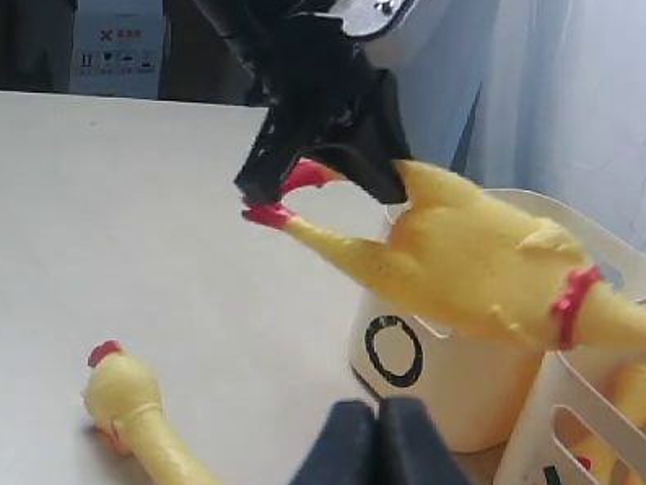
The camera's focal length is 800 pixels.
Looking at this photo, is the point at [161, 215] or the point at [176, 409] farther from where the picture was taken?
The point at [161, 215]
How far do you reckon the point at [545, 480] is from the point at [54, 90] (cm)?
Around 154.3 cm
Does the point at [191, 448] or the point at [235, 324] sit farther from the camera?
The point at [235, 324]
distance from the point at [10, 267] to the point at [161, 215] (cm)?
Around 17.6 cm
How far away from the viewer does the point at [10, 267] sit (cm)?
Around 67.5 cm
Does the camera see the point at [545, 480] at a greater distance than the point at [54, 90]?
No
